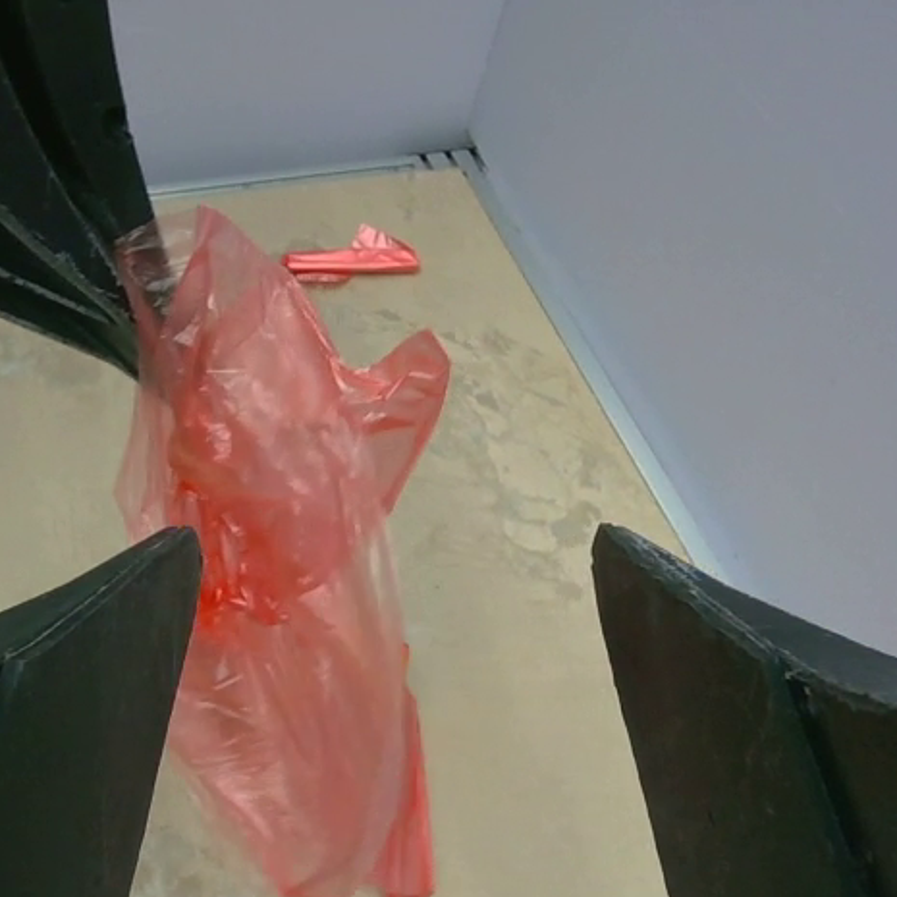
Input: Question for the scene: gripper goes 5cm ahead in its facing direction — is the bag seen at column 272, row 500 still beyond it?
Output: no
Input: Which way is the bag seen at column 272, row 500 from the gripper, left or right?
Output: left
